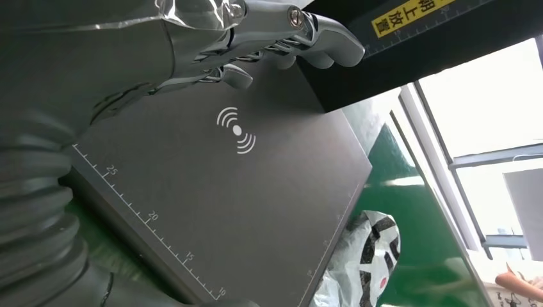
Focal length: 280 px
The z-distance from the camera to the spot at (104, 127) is 20 centimeters.
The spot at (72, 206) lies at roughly 19 centimeters from the camera.
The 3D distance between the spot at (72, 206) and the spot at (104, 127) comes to 6 centimeters.
